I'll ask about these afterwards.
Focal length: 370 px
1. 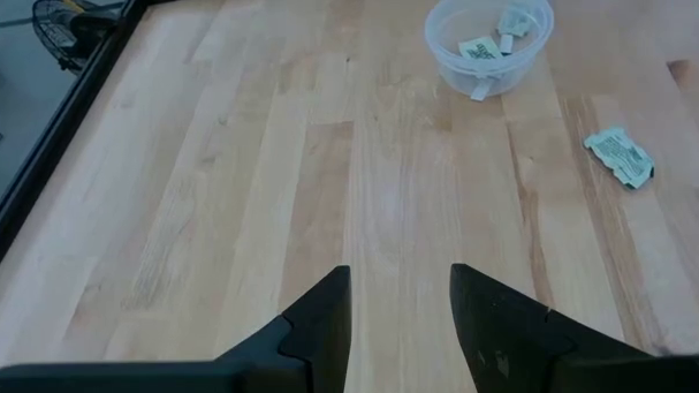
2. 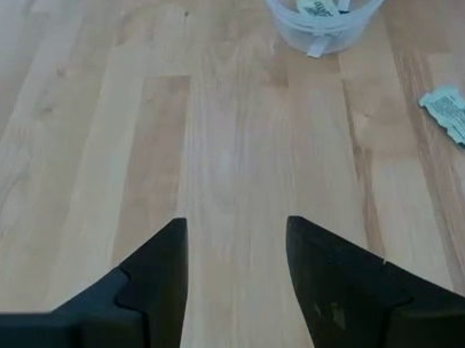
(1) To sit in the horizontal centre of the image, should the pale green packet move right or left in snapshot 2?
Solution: Left
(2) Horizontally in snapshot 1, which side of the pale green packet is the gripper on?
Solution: Left
